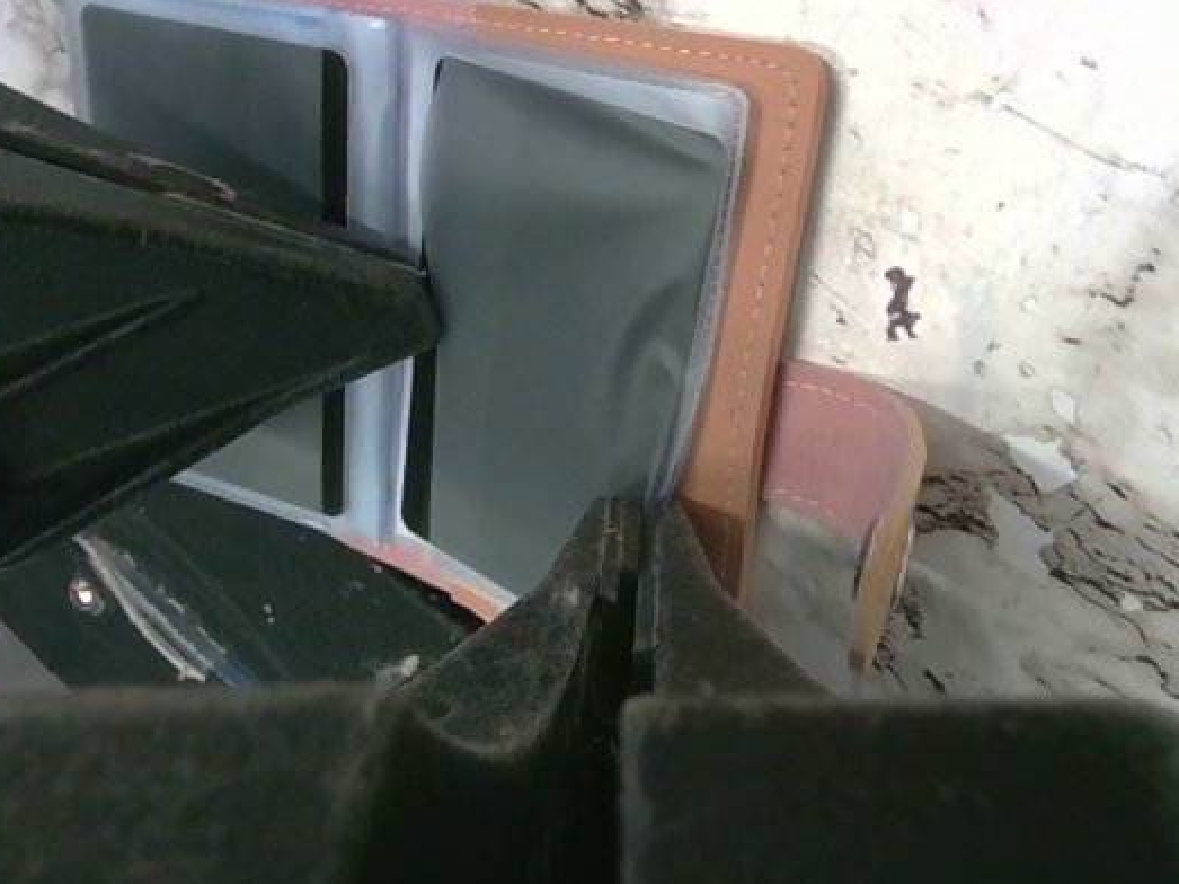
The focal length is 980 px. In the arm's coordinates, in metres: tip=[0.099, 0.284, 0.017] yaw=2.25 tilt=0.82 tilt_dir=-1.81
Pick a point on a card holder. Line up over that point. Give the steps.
Card holder: at (724, 93)
Where the gripper would land: (668, 509)
Offset right in the picture: about 0.013 m
Offset up in the picture: about 0.063 m
Picture right, in the arm's axes = (cos(yaw), sin(yaw)) = (cos(2.25), sin(2.25)) = (-0.628, 0.778)
Picture up, in the arm's axes = (-sin(yaw), cos(yaw)) = (-0.778, -0.628)
Move = offset right * picture right + offset up * picture up = 0.013 * (-0.628, 0.778) + 0.063 * (-0.778, -0.628) = (-0.057, -0.029) m
New position = tip + move = (0.099, 0.284) + (-0.057, -0.029) = (0.042, 0.255) m
Distance to move = sqrt((-0.057)^2 + (-0.029)^2) = 0.064 m
Lined up before the move (within 0.02 m)? 0.064 >= 0.02, so no
